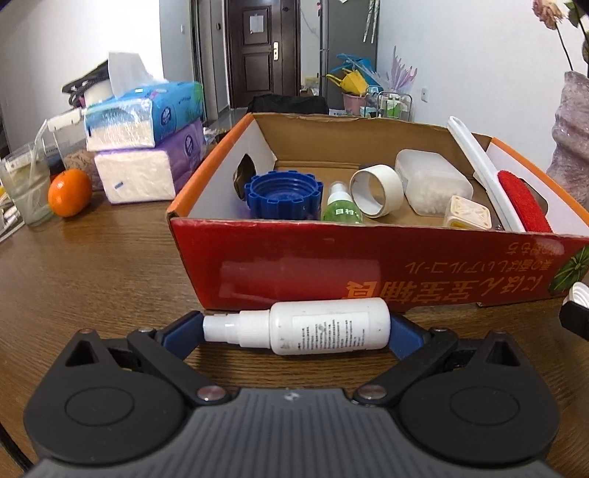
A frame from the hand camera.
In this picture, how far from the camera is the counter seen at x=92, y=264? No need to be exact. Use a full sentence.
Relative to the camera, the counter seen at x=92, y=264 sits at a depth of 0.20 metres.

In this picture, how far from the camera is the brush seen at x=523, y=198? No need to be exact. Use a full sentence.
Relative to the camera, the brush seen at x=523, y=198 sits at a depth of 0.19 metres.

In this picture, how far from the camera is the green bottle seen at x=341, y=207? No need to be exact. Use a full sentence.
Relative to the camera, the green bottle seen at x=341, y=207 sits at a depth of 0.21 metres.

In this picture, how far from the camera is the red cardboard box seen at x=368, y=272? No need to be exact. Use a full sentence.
Relative to the camera, the red cardboard box seen at x=368, y=272 sits at a depth of 0.13 metres.

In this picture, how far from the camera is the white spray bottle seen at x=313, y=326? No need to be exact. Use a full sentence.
Relative to the camera, the white spray bottle seen at x=313, y=326 sits at a depth of 0.12 metres.

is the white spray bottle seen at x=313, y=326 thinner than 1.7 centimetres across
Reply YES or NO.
NO

